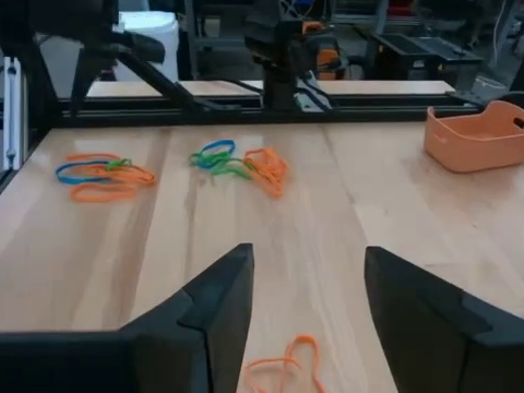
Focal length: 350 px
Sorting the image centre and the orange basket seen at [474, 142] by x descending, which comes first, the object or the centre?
the object
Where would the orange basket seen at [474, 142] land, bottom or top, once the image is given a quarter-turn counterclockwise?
top
